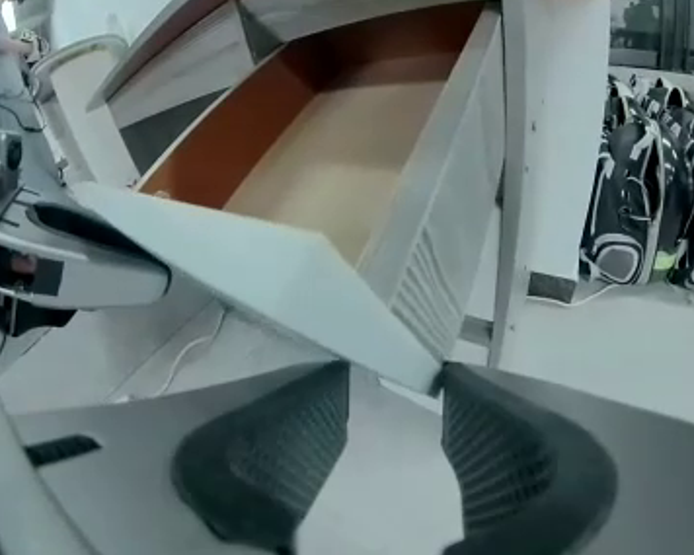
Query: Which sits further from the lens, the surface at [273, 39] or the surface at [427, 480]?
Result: The surface at [427, 480].
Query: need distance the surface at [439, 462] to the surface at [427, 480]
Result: 3.8 centimetres.
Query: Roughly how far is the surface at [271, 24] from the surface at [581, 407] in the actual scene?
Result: 30.1 centimetres.
